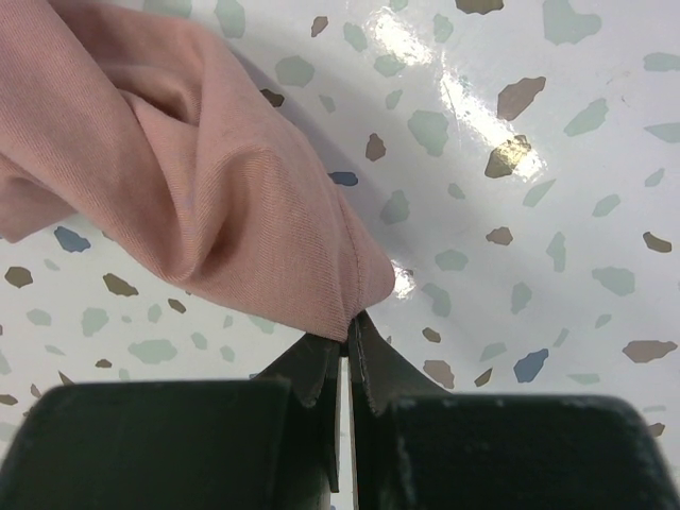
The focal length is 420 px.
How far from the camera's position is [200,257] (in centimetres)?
12.7

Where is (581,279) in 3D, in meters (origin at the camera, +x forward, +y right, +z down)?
(0.186, 0.105, 0.008)

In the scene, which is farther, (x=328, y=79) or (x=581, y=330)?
(x=581, y=330)

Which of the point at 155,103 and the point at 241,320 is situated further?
the point at 241,320

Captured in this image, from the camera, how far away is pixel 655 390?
202mm

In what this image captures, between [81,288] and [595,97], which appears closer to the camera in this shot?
[595,97]

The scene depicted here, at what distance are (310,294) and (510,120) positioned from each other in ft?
0.369

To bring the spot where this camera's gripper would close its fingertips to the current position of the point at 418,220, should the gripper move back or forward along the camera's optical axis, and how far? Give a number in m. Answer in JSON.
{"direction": "forward", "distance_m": 0.035}

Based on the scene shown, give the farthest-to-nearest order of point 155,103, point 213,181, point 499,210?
point 499,210
point 155,103
point 213,181

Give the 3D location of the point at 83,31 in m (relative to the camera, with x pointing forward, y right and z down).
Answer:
(0.155, -0.100, -0.087)

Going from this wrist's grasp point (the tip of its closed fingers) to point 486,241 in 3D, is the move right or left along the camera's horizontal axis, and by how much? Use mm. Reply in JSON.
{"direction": "right", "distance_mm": 62}

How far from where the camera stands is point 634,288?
18.5 centimetres

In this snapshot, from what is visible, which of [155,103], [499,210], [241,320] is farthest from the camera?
[241,320]

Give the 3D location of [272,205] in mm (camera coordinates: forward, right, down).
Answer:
(110, -20, -15)

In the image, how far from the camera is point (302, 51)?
0.165 metres

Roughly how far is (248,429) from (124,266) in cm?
20.7

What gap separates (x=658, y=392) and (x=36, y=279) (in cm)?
32.2

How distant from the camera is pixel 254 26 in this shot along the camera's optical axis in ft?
0.537

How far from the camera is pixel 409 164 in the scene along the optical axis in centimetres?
17.6

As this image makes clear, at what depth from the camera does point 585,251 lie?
18.1 centimetres

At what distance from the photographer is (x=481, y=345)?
20.4cm

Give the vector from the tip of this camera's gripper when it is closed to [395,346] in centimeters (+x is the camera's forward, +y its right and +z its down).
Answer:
(6.0, 2.5, 2.5)

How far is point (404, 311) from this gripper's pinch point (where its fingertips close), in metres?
0.060

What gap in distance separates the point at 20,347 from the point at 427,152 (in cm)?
24.9

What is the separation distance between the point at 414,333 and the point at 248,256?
0.369 ft

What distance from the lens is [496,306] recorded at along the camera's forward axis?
195 mm

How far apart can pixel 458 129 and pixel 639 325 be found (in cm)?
12.4
